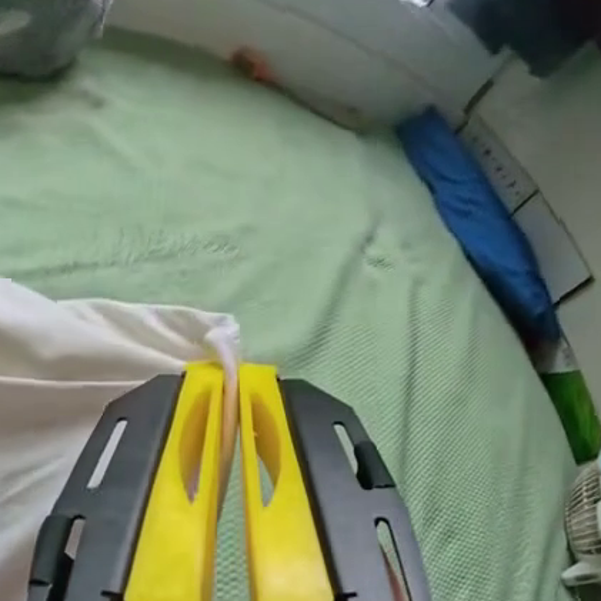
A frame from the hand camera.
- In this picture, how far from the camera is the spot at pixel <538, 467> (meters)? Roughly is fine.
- 0.57 m
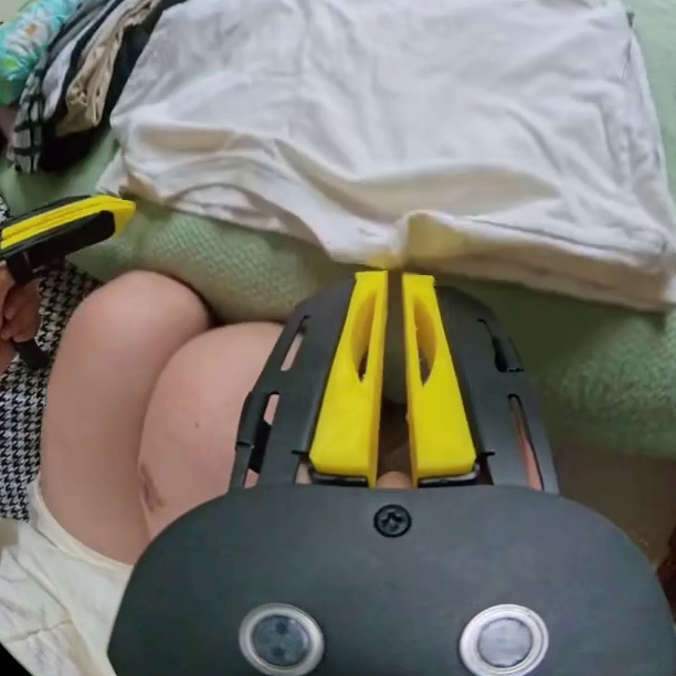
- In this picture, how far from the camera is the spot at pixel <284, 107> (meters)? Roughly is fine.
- 0.21 m
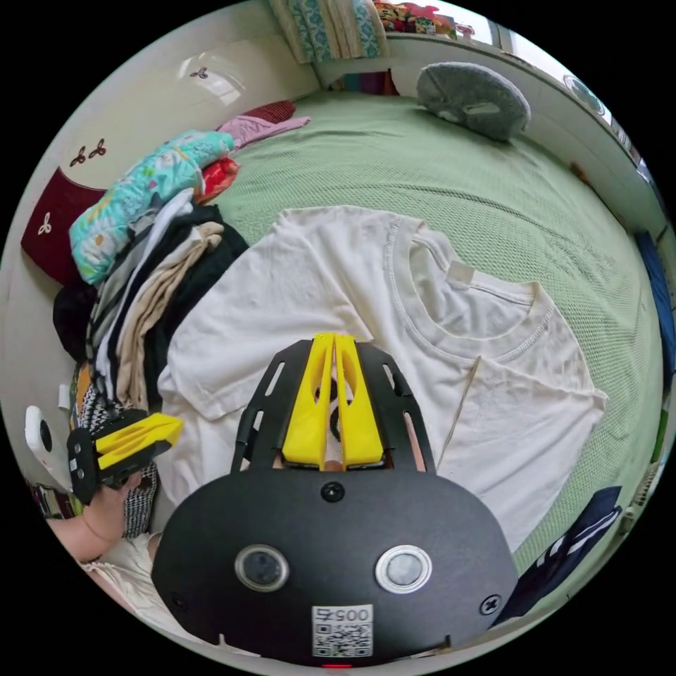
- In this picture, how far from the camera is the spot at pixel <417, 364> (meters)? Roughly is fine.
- 0.18 m
